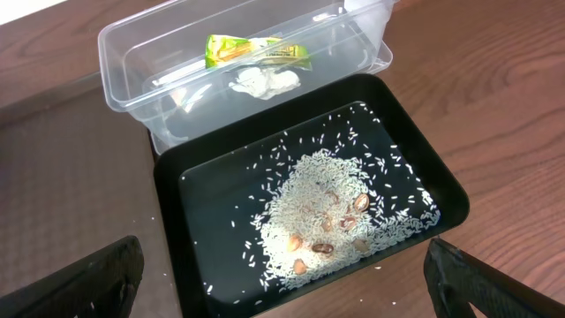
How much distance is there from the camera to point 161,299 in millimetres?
280

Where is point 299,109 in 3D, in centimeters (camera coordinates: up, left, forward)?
(5.6, -2.3, 33.4)

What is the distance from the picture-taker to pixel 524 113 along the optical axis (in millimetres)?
314

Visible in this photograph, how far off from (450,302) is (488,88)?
13.41 inches

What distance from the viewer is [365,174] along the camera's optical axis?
12.08 inches

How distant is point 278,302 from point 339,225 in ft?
0.30

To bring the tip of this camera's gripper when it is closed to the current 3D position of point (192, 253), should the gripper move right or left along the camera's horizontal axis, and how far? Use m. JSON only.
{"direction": "left", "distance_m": 0.090}

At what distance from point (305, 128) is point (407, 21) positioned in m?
0.22

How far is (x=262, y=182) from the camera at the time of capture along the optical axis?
1.046 feet

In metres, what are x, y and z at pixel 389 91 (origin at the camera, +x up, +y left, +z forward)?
(0.071, -0.117, 0.305)

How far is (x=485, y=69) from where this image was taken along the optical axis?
34.5 centimetres

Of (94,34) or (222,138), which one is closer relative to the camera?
(222,138)

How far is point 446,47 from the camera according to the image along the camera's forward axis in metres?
0.37

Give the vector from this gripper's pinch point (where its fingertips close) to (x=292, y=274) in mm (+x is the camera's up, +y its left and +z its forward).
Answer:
(-77, -13, 179)

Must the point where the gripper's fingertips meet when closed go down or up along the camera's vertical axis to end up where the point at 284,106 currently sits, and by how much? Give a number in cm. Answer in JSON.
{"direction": "up", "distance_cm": 9.3}

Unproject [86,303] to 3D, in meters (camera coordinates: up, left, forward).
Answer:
(-0.036, 0.048, 0.070)

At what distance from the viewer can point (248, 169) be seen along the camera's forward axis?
328mm

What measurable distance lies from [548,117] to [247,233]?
34.9 centimetres

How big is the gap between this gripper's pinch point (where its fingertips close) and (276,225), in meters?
0.20

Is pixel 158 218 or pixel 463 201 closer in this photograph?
pixel 463 201

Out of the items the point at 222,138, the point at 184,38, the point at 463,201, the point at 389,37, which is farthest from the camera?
the point at 389,37

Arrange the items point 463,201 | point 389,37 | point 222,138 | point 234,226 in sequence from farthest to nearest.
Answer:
point 389,37, point 222,138, point 234,226, point 463,201

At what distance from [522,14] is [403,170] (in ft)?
0.93

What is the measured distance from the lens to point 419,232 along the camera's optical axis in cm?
27.5

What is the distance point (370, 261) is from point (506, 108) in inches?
9.29

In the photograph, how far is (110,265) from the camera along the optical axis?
7.9 centimetres
